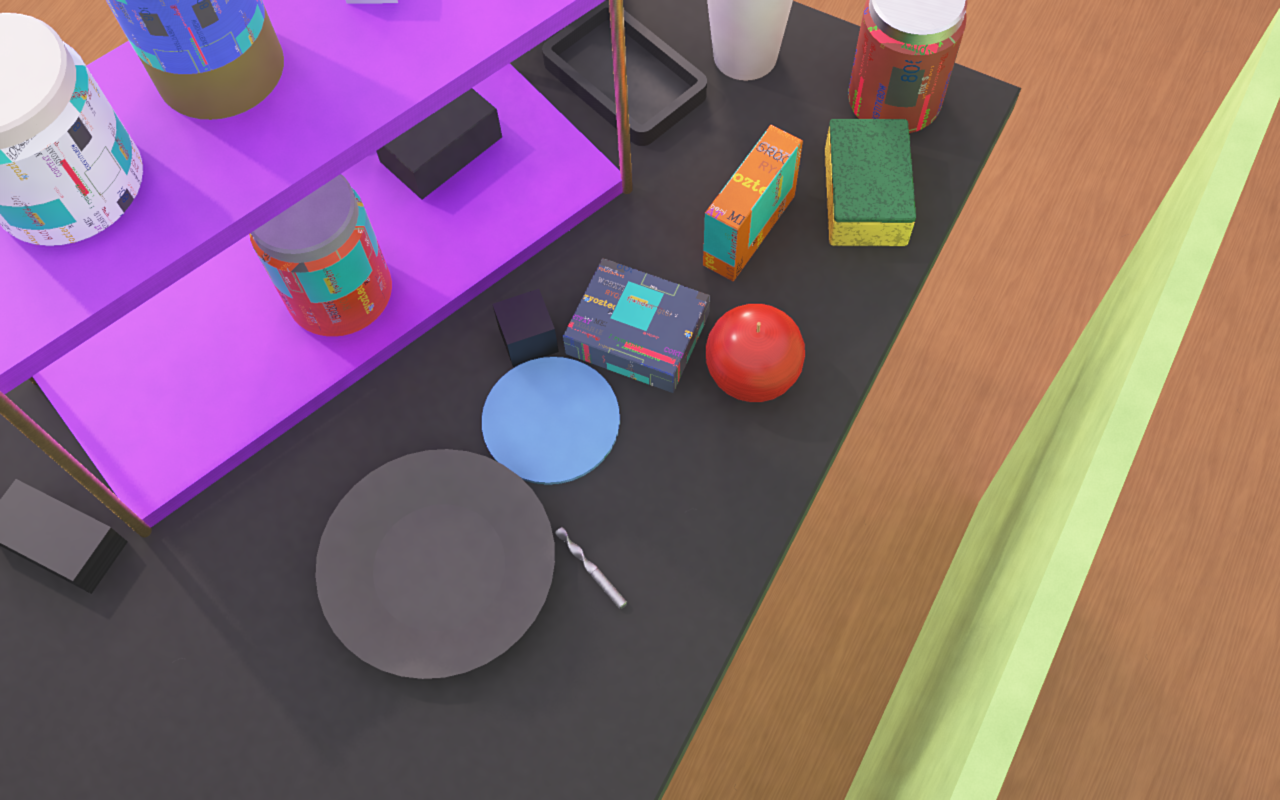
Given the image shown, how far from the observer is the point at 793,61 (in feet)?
3.364

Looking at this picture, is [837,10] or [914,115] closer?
[914,115]

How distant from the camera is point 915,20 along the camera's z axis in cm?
89.0

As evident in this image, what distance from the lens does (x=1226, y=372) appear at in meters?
1.761

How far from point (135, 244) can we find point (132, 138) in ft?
0.241

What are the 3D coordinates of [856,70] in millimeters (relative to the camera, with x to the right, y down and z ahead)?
(165, -251, 962)

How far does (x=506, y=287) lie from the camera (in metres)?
0.941

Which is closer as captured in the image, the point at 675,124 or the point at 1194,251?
the point at 1194,251

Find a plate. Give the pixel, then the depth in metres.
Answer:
(435, 563), 0.845 metres

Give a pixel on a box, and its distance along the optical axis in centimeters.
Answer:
[751, 202], 88.3 centimeters

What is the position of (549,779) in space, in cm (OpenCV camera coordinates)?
(-5.6, 23.6, 78.7)

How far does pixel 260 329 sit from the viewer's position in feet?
2.992

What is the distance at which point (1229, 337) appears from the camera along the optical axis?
1784mm

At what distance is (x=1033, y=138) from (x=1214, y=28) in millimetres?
379

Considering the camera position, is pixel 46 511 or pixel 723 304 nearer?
pixel 46 511

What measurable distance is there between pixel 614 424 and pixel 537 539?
0.102 metres

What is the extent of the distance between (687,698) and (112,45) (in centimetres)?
172.3

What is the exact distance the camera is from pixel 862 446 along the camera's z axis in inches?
67.96

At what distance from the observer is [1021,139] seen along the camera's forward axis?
1.939 meters
